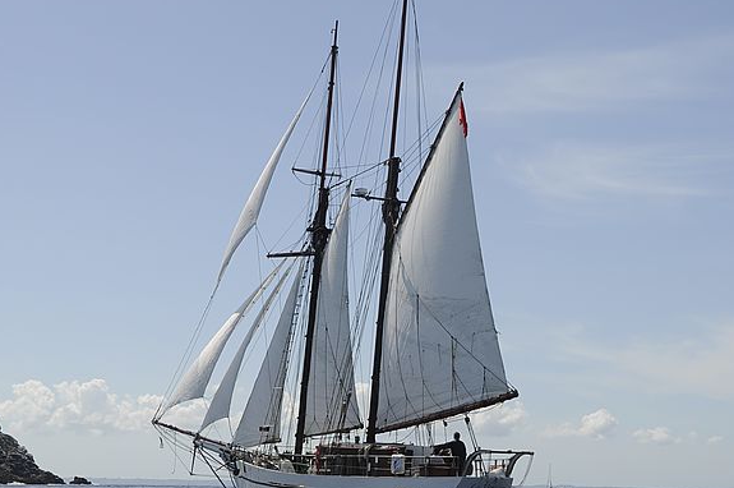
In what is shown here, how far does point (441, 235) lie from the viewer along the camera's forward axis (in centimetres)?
6097

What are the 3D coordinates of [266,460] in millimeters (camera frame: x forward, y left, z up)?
(70357, 6305, -13571)

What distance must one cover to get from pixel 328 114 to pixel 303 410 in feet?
65.2

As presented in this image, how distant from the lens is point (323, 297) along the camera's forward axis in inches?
2783

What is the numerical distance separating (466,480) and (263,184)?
25630 mm

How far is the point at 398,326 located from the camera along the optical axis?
6305cm

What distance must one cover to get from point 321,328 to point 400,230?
10045 millimetres

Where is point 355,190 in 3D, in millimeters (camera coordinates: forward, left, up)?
(70076, 707, 3309)

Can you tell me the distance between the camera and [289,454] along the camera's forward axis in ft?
221

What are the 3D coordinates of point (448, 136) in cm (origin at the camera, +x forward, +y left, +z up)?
(6209, -455, 600)

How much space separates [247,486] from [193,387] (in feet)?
24.3

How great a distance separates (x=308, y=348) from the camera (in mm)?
70525

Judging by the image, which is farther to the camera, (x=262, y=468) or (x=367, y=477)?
(x=262, y=468)

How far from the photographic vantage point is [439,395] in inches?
2414

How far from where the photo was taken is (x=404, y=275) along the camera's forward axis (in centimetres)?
6325

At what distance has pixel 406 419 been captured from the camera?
62754 millimetres

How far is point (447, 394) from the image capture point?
200ft

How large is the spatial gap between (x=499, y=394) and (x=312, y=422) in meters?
15.2

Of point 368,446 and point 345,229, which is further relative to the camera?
point 345,229

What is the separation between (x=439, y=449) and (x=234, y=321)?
63.9ft
